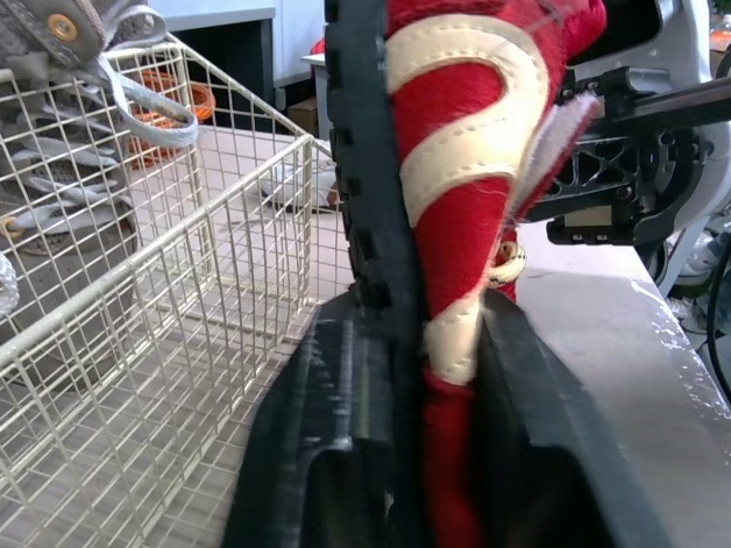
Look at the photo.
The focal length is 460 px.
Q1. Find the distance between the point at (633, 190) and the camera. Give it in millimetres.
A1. 149 millimetres

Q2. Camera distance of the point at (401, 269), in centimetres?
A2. 7.2 centimetres

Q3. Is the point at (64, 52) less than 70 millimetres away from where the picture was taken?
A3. no

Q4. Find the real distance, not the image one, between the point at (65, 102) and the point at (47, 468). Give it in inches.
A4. 6.7 inches

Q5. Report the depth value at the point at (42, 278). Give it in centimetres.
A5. 19.2 centimetres

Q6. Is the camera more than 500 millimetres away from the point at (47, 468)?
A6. no

